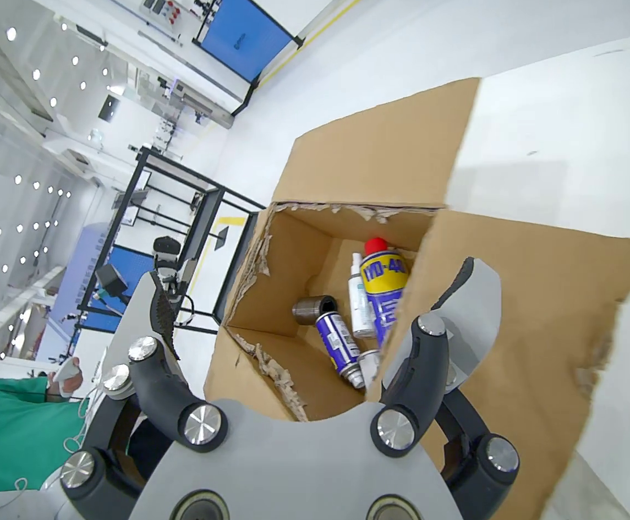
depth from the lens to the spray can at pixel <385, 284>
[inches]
14.0 in
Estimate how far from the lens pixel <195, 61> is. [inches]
140.1 in
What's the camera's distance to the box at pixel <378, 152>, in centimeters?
28.4 cm
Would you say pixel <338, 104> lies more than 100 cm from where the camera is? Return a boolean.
true
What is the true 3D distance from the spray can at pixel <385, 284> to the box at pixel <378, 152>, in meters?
0.168 m
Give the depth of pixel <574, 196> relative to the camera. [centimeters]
26.8 cm
